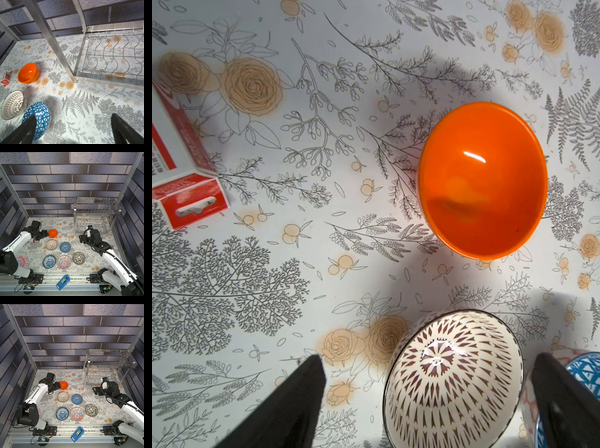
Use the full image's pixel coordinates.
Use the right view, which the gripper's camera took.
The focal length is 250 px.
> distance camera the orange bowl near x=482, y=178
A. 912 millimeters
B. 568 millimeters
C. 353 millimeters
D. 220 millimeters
D.
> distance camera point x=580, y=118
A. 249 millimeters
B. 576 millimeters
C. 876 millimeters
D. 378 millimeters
A.
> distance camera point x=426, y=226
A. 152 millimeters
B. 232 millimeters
B.
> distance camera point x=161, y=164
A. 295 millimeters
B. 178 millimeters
B.
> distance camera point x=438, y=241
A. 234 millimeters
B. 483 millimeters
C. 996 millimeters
A.
